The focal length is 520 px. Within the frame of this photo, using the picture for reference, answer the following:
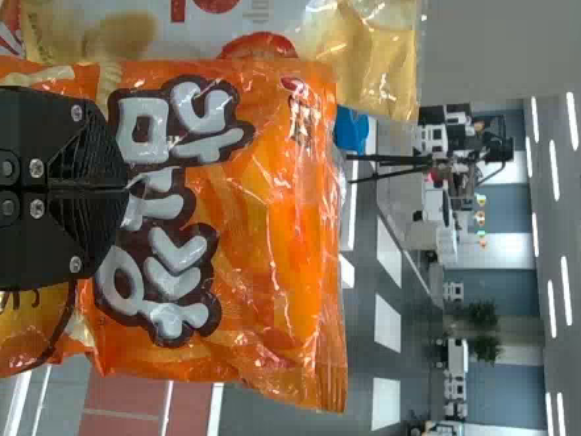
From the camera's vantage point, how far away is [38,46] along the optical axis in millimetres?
288

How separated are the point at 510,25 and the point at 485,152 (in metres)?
0.504

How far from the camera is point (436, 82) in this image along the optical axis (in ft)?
6.801

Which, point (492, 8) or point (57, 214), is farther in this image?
point (492, 8)

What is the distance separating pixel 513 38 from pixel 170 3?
1.850m

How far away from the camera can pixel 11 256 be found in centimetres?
12.6

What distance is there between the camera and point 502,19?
1735 mm

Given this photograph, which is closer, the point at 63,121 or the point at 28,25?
the point at 63,121

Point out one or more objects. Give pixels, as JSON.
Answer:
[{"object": "orange bag", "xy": [270, 229]}]

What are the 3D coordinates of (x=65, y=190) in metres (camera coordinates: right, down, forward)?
(-0.061, -0.008, 0.142)

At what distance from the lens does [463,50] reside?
6.234 ft

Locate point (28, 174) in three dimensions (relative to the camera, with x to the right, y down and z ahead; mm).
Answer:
(-64, -11, 127)

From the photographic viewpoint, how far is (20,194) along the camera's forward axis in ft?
0.417

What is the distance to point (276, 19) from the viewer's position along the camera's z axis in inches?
10.22

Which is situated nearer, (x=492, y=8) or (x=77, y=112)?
(x=77, y=112)

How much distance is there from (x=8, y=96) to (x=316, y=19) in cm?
17.6

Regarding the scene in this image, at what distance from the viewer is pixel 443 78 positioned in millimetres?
2052

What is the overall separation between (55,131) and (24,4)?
0.198 metres
